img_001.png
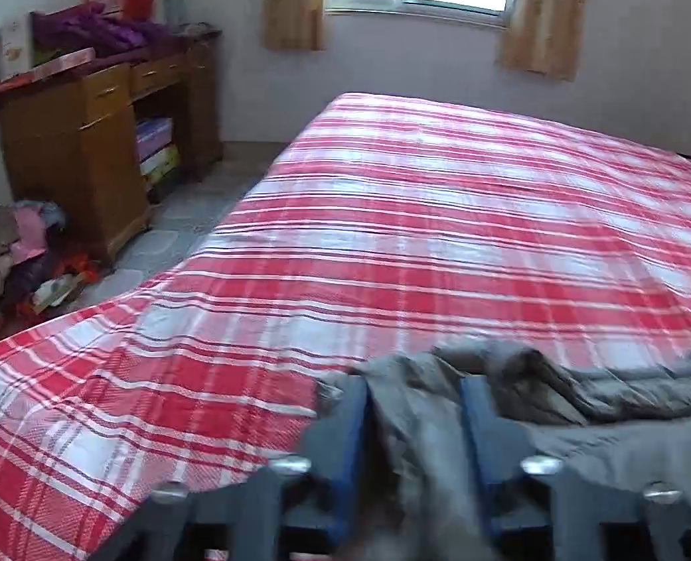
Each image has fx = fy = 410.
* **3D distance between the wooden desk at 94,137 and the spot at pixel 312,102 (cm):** 122
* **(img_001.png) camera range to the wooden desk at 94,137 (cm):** 119
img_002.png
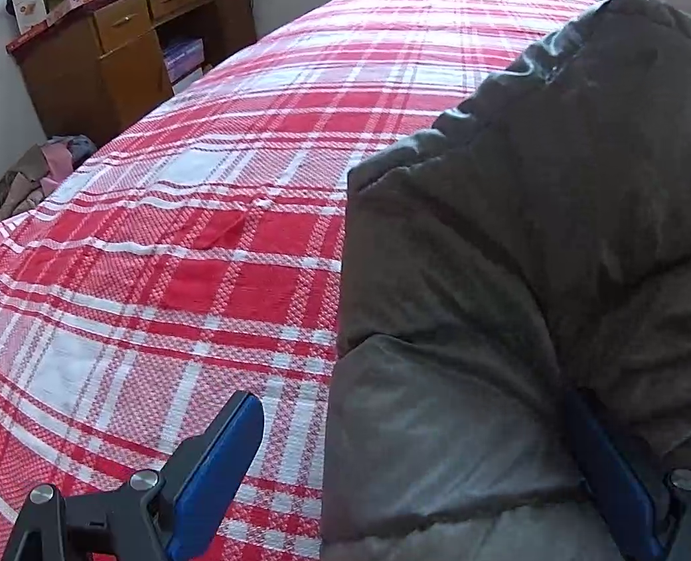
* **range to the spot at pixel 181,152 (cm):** 31
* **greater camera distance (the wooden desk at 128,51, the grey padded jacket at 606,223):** wooden desk
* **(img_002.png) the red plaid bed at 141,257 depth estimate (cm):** 22
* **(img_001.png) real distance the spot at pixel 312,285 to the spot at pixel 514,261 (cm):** 27
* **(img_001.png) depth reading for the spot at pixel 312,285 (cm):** 46
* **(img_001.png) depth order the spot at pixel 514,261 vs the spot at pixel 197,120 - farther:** spot at pixel 197,120
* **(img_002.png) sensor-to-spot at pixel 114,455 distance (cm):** 14
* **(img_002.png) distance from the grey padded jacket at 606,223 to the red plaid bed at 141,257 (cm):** 23
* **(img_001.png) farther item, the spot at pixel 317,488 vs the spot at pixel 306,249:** spot at pixel 306,249
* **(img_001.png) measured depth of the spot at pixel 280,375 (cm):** 35
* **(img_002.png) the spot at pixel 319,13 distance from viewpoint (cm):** 70
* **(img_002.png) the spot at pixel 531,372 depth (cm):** 10
